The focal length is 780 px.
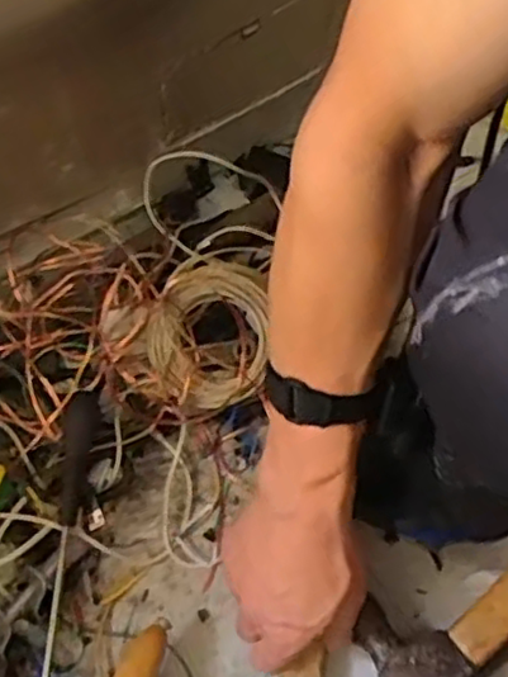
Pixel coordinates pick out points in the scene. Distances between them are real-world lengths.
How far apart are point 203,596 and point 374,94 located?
17.15 inches

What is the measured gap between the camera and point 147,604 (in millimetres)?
620

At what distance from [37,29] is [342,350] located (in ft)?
0.934

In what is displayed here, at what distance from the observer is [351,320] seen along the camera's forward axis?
414 millimetres

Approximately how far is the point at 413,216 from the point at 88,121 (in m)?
0.303

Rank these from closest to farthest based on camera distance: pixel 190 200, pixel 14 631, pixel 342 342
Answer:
pixel 342 342 → pixel 14 631 → pixel 190 200

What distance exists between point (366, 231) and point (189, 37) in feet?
0.927

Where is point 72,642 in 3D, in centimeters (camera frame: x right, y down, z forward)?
(-13.4, 21.8, 59.5)

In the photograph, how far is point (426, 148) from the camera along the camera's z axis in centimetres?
36.8

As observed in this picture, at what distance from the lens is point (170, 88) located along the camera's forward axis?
1.992ft

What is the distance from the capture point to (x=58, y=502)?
2.038ft

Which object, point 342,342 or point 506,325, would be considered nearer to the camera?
point 506,325

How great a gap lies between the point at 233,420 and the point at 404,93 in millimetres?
387

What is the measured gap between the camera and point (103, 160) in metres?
0.631

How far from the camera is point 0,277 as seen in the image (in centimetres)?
70.6

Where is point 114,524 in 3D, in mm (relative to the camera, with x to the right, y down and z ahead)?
(-110, 142, 628)

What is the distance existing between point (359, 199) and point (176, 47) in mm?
280

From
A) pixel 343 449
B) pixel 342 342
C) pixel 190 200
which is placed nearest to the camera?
pixel 342 342

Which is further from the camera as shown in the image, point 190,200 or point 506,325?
point 190,200

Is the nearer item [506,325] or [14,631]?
[506,325]

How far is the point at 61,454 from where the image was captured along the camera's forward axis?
2.073 feet

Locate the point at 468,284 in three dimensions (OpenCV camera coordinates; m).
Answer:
(0.062, -0.017, 0.233)

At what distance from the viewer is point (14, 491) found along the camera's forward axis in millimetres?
624
